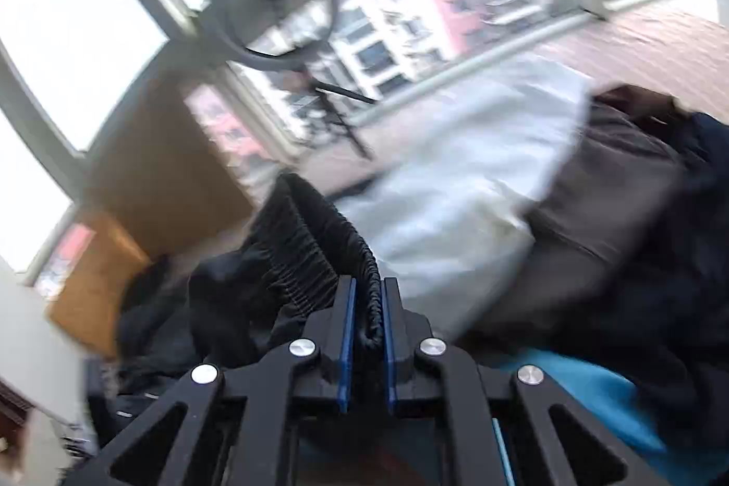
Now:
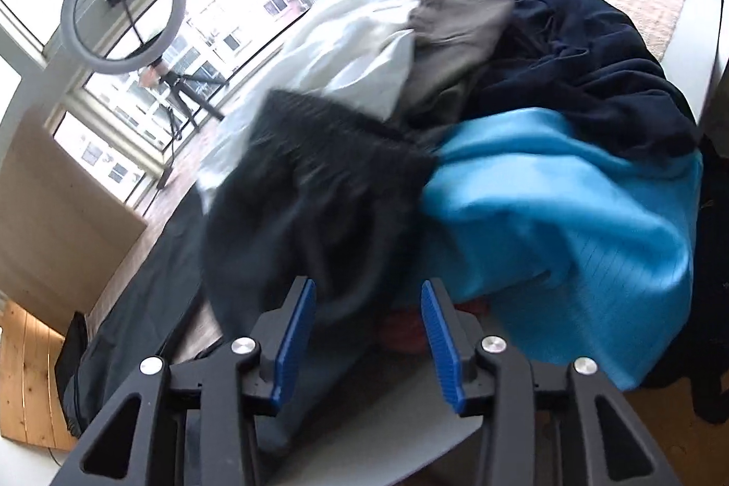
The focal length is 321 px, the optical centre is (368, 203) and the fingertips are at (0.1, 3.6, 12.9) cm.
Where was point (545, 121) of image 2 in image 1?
[604, 391]
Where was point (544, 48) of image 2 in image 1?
[682, 253]
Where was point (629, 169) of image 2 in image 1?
[657, 450]
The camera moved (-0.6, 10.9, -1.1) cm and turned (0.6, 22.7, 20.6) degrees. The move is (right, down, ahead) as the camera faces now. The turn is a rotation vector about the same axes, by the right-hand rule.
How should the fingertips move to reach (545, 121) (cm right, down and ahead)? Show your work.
Same point in image 1: (604, 391)
Lens distortion: too large to triangulate
Depth by eye ≈ 16.7 cm
Right of the camera ≈ 10.6 cm
Down from the camera ≈ -4.9 cm
Offset = (right, down, depth) - fingertips = (10.6, -4.9, 16.7) - (0.1, 3.6, 12.9) = (10.5, -8.5, 3.8) cm
Would closing now pinch that exact spot? no
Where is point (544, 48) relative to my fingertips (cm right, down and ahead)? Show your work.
Same point in image 1: (682, 253)
Lens distortion: too large to triangulate
Depth by eye ≈ 23.0 cm
Right of the camera ≈ 15.7 cm
Down from the camera ≈ -13.8 cm
Offset = (right, down, depth) - fingertips = (15.7, -13.8, 23.0) - (0.1, 3.6, 12.9) = (15.6, -17.4, 10.1) cm
Would closing now pinch that exact spot? no
